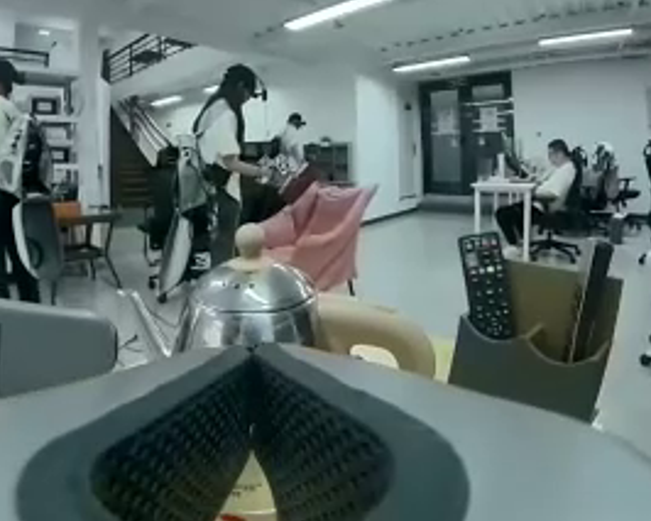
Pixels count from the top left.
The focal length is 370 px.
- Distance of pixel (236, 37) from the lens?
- 4.21 meters
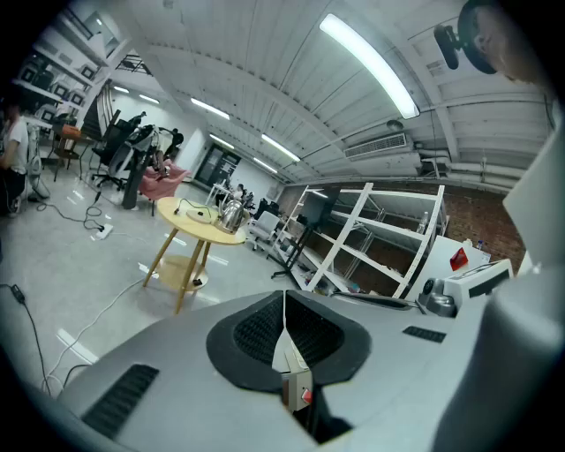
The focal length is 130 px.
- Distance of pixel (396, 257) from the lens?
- 1.52 meters
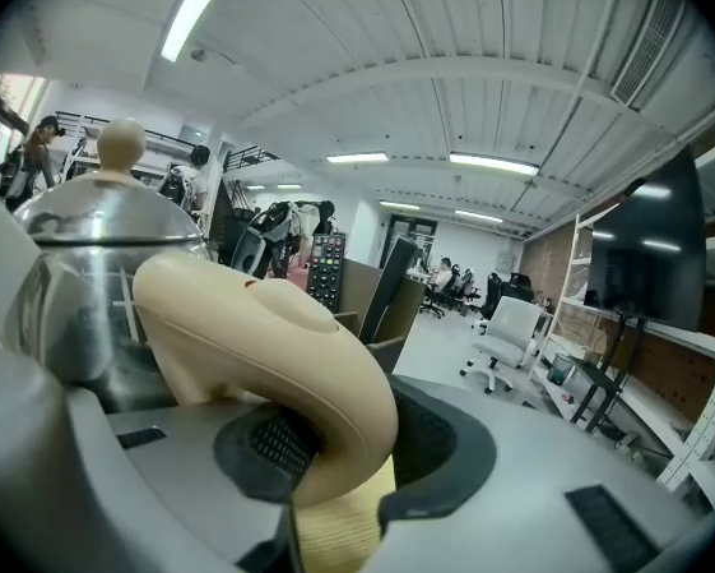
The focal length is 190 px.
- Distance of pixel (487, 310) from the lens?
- 3.15 meters
